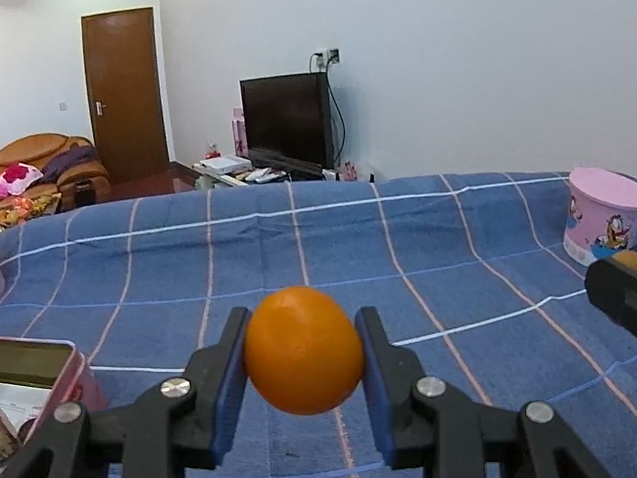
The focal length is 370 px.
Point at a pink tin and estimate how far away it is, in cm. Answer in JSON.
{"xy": [609, 205], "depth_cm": 26.1}
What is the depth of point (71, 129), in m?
3.387
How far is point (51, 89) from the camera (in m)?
3.127
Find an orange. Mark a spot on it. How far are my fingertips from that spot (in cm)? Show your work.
Where the fingertips would meet: at (302, 320), depth ≈ 13.1 cm
Orange: at (301, 344), depth ≈ 9.2 cm
Forward = object depth − fingertip depth = 9.2 − 13.1 = -3.9 cm
Right of the fingertips ≈ 0.0 cm
Down from the fingertips ≈ -0.4 cm
Straight-line distance = √(forward² + right² + down²) = √((-3.9)² + 0.0² + (-0.4)²) = 3.9 cm
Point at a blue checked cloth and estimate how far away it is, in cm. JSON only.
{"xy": [469, 276], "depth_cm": 31.5}
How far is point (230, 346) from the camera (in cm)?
9.4
